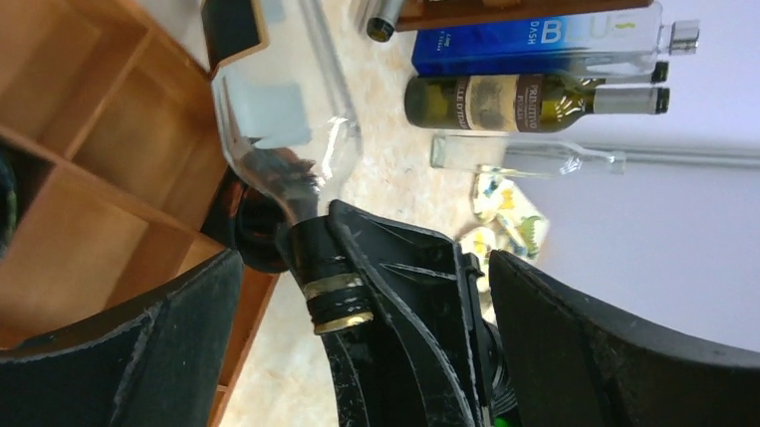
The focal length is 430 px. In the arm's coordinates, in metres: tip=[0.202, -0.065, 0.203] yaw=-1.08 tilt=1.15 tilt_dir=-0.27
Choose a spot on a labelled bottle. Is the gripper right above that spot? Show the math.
Labelled bottle: pixel (537, 103)
Where the gripper would land: (117, 199)
Offset right in the picture ≈ 0.403 m
Offset up in the picture ≈ 0.065 m
Picture right, in the arm's axes = (cos(yaw), sin(yaw)) = (cos(-1.08), sin(-1.08)) = (0.471, -0.882)
Picture up, in the arm's axes = (-sin(yaw), cos(yaw)) = (0.882, 0.471)
Move = offset right × picture right + offset up × picture up = 0.403 × (0.471, -0.882) + 0.065 × (0.882, 0.471) = (0.247, -0.325) m
Target = tip + move = (0.202, -0.065) + (0.247, -0.325) = (0.449, -0.390) m
Distance to move = √(0.247² + (-0.325)²) = 0.408 m
Lined up (within 0.02 m)? 0.408 ≥ 0.02, so no
